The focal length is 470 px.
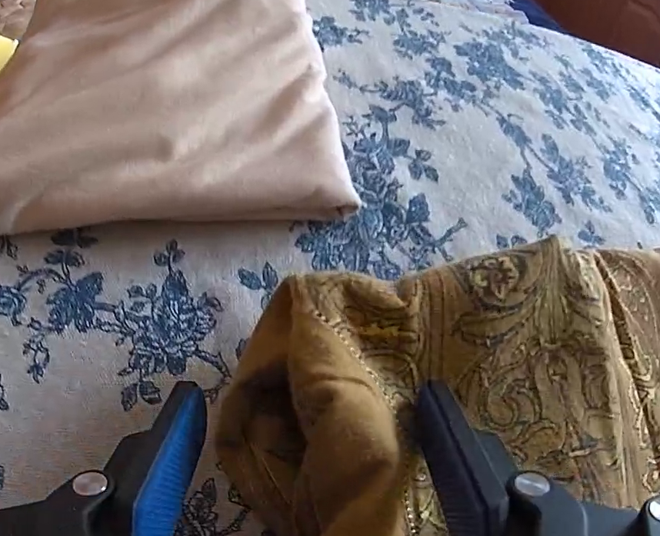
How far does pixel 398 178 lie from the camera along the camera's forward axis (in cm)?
20.3

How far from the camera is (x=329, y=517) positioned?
9.4cm

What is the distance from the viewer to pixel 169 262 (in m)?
0.16

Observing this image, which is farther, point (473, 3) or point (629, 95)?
point (473, 3)

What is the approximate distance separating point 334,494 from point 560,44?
1.371 ft

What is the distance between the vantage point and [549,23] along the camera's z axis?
3.670ft

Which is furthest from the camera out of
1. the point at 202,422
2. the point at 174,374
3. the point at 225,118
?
the point at 225,118

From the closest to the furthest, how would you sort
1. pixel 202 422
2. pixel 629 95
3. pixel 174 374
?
pixel 202 422 → pixel 174 374 → pixel 629 95

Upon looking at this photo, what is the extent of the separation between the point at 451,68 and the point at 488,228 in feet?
0.44

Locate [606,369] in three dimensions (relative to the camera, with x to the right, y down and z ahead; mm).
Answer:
(87, 31, 128)

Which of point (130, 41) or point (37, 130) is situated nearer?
point (37, 130)

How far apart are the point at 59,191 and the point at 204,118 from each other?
62mm

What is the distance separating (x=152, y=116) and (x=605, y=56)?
42.4 cm

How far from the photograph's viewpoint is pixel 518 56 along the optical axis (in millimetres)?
313

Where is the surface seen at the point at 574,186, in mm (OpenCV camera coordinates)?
(132, -44, 229)

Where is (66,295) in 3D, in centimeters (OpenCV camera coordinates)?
(-8.8, 0.9, 14.1)

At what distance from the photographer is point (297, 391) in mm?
107

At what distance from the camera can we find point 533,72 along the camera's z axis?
0.987 ft

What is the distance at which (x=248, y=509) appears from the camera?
117 millimetres

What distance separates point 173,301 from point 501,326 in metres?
0.10

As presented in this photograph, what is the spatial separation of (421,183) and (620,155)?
0.17 metres

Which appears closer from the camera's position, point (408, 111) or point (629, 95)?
point (408, 111)

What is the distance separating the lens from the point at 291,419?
12.3cm
